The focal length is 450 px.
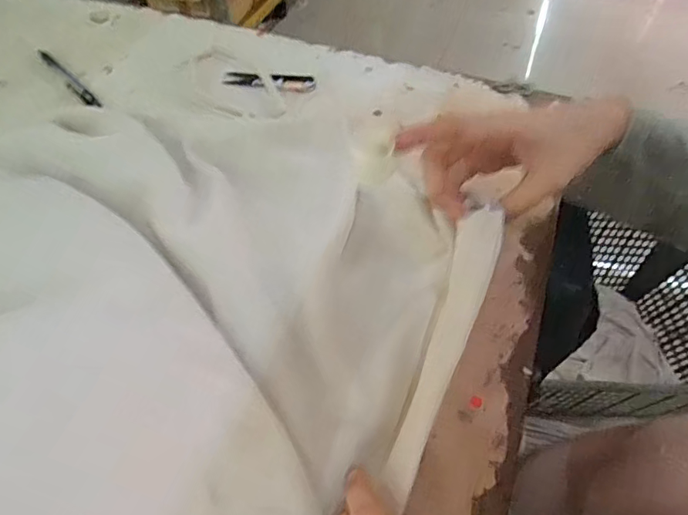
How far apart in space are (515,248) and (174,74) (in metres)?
0.41

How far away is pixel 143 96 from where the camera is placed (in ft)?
1.60

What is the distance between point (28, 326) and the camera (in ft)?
0.96

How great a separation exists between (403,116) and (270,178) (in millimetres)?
166

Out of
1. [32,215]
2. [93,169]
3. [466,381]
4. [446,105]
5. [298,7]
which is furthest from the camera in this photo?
[298,7]

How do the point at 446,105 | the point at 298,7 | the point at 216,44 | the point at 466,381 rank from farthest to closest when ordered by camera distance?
the point at 298,7 > the point at 216,44 > the point at 446,105 > the point at 466,381

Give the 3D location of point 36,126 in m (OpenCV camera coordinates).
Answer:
(-0.289, -0.123, 0.427)

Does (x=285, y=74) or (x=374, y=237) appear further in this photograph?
(x=285, y=74)

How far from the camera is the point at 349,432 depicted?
29.3 cm

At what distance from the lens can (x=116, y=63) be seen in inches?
20.80

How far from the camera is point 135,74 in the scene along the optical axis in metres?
0.52

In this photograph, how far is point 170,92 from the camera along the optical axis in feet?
1.62

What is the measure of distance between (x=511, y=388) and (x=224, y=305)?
0.692 ft

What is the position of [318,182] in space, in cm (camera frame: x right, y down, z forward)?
(-2.2, -6.6, 39.7)

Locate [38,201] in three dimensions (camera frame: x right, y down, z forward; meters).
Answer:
(-0.239, -0.044, 0.357)

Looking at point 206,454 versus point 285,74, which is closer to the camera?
point 206,454

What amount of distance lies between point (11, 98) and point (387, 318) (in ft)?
1.51

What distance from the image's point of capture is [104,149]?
1.340 ft

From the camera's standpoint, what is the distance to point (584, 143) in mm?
285

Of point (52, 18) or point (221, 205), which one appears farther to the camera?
point (52, 18)

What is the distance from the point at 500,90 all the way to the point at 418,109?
9.5 centimetres

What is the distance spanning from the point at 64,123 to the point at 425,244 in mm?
359

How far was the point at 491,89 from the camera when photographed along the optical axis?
49.6 centimetres
